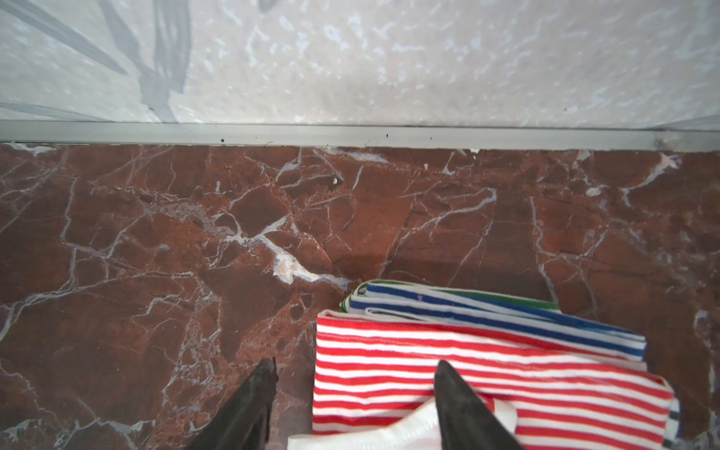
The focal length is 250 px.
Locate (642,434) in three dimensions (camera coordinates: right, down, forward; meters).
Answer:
(0.180, 0.119, 0.156)

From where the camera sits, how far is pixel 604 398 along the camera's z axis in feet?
0.524

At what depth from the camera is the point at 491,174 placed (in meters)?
0.219

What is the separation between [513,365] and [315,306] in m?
0.142

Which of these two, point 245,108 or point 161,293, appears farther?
point 245,108

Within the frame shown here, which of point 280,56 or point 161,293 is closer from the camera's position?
point 280,56

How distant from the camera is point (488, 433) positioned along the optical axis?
0.062 metres

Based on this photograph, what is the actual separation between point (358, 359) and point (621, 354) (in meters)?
0.180

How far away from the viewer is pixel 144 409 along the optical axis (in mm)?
195

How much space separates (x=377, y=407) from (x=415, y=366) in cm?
3.5

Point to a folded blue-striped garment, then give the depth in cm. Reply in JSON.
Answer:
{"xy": [488, 315], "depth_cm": 18.1}

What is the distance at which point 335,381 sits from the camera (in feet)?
0.545

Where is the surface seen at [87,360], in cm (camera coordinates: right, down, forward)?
(-21.2, 10.0, 20.2)

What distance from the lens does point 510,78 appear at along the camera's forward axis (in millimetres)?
194

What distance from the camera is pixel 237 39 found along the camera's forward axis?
17.0 cm

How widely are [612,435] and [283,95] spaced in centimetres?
32.1

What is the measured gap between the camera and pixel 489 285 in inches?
8.03

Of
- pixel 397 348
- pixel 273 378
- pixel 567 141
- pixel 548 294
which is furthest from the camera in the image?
pixel 567 141
